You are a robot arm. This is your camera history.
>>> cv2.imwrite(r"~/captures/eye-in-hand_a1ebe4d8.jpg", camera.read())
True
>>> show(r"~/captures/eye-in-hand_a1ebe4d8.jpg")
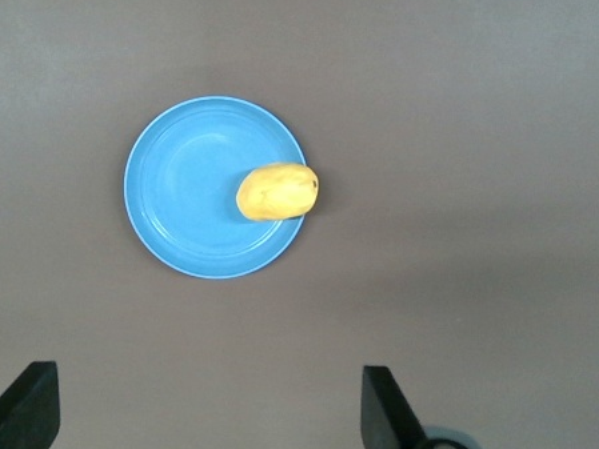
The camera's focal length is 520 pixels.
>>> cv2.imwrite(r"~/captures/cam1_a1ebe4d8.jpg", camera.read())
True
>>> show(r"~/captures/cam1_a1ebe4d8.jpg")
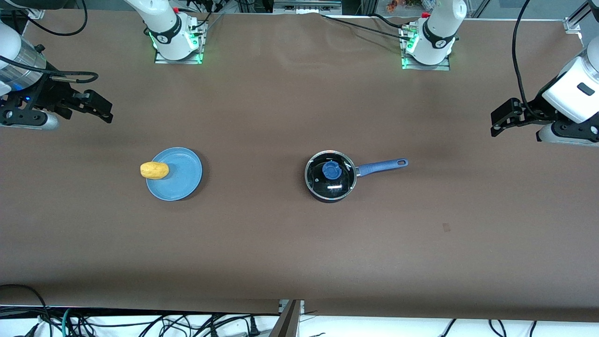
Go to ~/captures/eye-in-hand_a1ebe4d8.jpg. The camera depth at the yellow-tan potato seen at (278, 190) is 51.6 centimeters.
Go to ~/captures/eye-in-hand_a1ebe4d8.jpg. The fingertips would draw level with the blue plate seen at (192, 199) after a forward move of 41.8 centimeters.
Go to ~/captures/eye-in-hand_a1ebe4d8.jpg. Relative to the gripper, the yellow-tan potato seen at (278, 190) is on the right.
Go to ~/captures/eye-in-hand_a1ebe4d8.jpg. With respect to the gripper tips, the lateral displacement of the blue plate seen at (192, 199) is 4.8 centimeters to the left.
